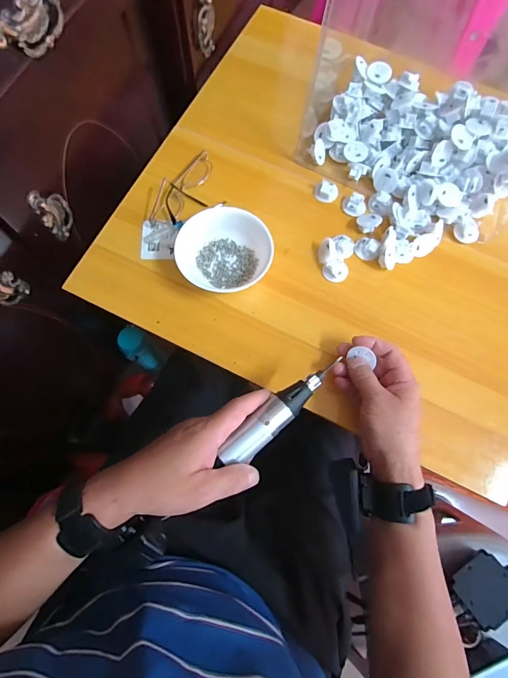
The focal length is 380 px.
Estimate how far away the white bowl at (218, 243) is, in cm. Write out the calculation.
Edge pixels: (173, 249), (274, 249)
Physical span ≈ 12.8 cm
Span in pixels = 274 - 173 = 101 px
Depth = focal length * physical span / span in pixels = 380 * 12.8 / 101 = 48.2 cm
